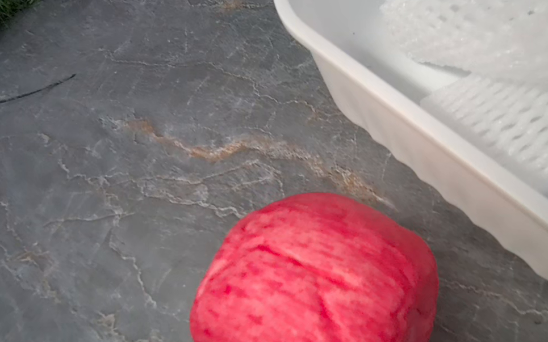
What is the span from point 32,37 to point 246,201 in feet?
0.767

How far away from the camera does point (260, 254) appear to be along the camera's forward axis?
0.345 feet

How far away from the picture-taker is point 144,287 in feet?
0.669

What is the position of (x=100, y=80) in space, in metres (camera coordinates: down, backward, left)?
(-0.053, -0.296, 0.108)

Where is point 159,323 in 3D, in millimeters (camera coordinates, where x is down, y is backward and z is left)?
(67, -191, 51)

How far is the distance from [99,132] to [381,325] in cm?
23.1

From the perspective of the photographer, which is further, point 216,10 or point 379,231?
point 216,10

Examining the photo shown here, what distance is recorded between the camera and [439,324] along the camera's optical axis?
141mm

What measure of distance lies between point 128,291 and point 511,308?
179mm

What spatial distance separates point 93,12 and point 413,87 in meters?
0.252

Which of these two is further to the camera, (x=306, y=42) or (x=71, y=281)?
(x=71, y=281)

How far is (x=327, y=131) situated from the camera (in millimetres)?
208

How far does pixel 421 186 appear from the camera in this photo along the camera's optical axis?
172mm

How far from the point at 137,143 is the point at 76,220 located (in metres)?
0.051

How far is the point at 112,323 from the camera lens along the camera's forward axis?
0.660ft

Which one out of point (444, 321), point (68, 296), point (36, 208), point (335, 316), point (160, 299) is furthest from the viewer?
point (36, 208)

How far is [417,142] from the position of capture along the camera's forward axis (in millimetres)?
128

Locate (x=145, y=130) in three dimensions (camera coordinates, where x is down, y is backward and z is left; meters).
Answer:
(-0.021, -0.258, 0.072)

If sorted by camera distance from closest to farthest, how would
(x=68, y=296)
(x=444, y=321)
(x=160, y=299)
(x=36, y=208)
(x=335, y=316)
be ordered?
(x=335, y=316) → (x=444, y=321) → (x=160, y=299) → (x=68, y=296) → (x=36, y=208)

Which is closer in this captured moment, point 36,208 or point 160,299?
point 160,299

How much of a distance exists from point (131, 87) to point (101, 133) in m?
0.034

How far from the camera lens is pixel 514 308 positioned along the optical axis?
0.132 m

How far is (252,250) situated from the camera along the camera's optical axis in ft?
0.352
